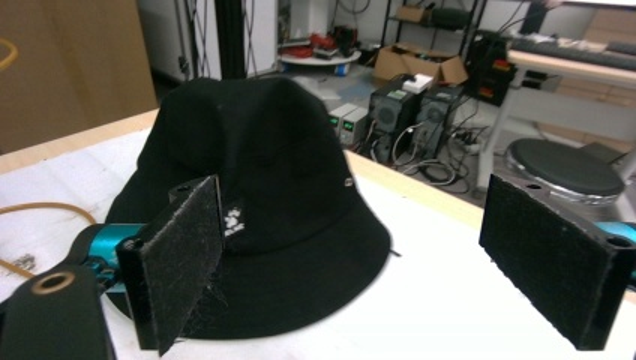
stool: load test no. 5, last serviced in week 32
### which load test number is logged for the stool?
The stool is logged under load test number 5.

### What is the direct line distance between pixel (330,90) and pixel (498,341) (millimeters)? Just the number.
2524

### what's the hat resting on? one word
Table

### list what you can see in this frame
A black bucket hat, two black gripper pads, a round stool, a cardboard box, cables and some electronic equipment.

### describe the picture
A black bucket hat sits on a white tabletop between two gripper pads, with a cluttered workspace full of equipment and cables behind it.

